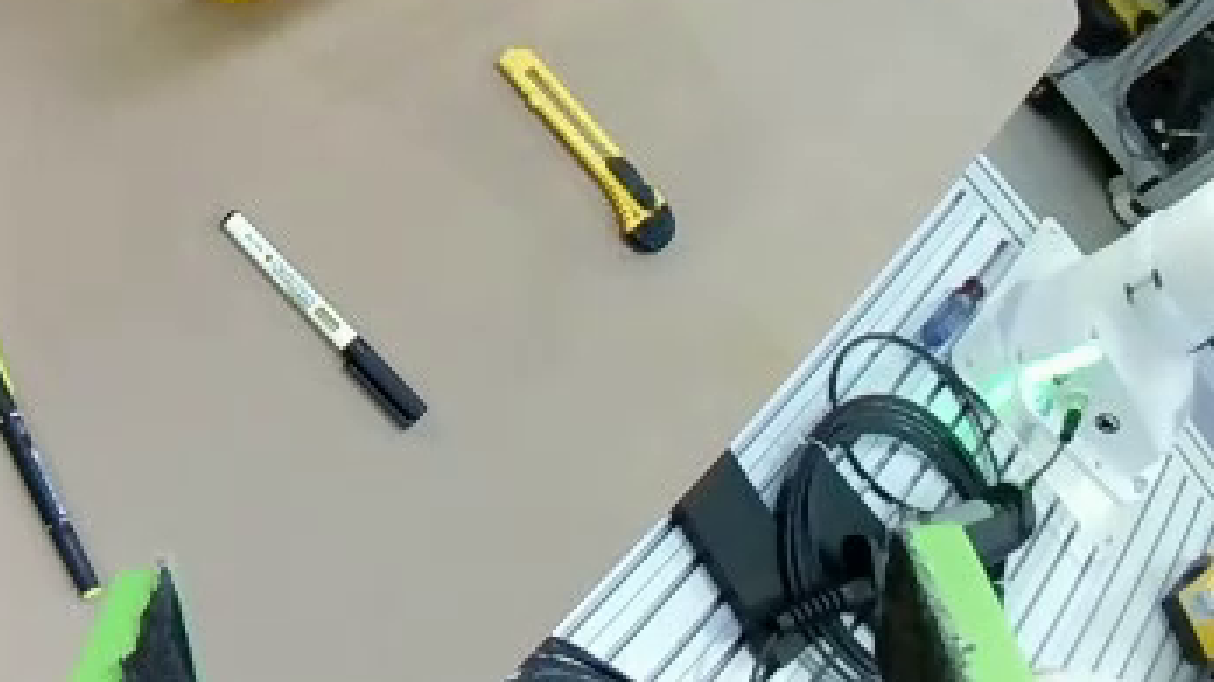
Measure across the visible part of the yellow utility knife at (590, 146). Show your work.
Real span: about 14.1 cm
Endpoints: (520, 50), (663, 245)
Apparent span = sqrt((663 - 520)^2 + (245 - 50)^2) = 242 px
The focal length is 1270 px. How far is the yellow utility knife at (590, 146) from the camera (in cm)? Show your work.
Distance from the camera = focal length * real span / apparent span = 1270 * 14.1 / 242 = 74.0 cm
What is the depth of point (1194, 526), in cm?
102.1
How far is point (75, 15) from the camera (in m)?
0.65
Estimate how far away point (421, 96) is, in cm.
70.8
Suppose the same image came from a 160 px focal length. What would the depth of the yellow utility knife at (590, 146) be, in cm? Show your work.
Distance from the camera = focal length * real span / apparent span = 160 * 14.1 / 242 = 9.3 cm
